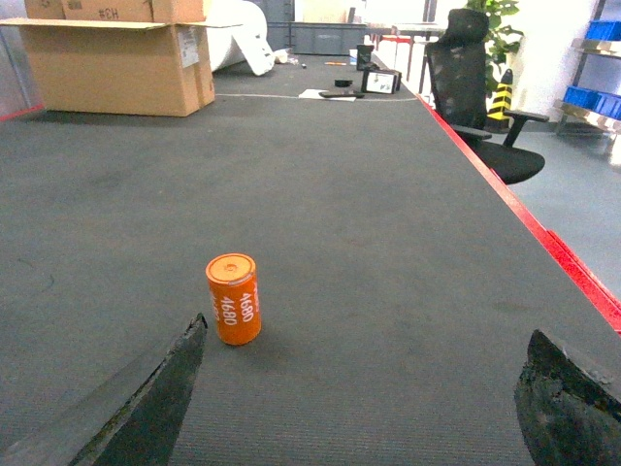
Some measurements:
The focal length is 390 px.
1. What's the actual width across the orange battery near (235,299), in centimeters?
Close to 4.3cm.
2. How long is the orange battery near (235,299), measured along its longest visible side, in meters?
Best guess, 0.091m.
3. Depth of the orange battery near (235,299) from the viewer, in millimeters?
About 354mm.
